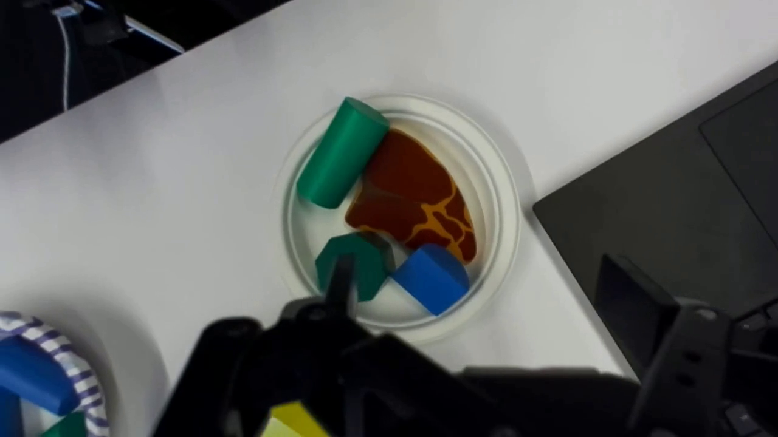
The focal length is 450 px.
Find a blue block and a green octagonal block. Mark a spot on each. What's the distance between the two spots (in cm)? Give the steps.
Blue block: pixel (433, 280), depth ≈ 24.5 cm
Green octagonal block: pixel (369, 267), depth ≈ 24.0 cm
Difference across the image ≈ 3.6 cm
Depth difference = 24.5 - 24.0 = 0.5 cm
Distance = √(difference across the image² + depth difference²) = √(3.6² + 0.5²) = 3.6 cm
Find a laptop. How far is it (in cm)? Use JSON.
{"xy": [681, 182], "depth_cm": 24.5}
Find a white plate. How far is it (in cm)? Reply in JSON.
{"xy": [509, 213], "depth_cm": 25.9}
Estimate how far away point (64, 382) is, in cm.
29.1
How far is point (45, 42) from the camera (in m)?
1.087
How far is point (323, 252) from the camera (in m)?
0.240
